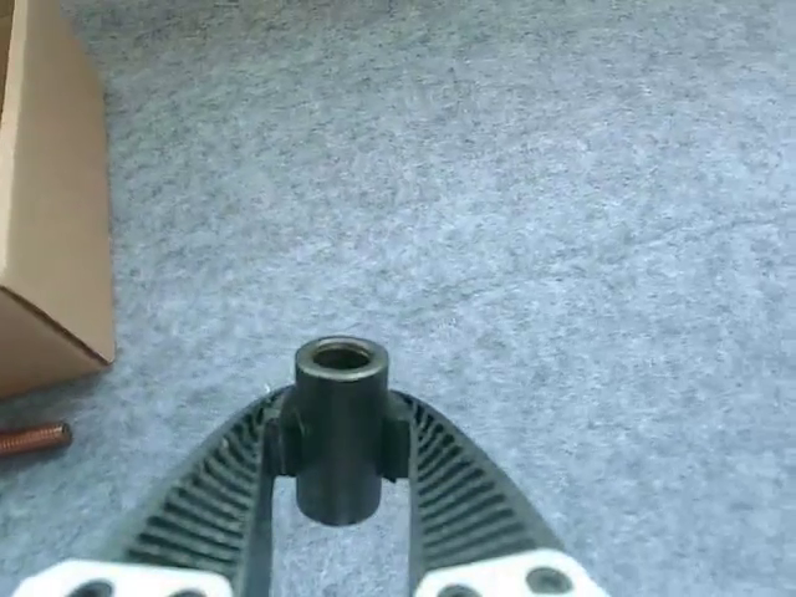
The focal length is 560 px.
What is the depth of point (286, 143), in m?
0.27
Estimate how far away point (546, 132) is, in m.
0.25
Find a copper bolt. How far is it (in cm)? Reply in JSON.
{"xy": [51, 435], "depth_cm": 20.5}
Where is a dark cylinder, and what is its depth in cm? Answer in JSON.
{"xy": [336, 404], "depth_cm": 10.7}
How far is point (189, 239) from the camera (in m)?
0.25
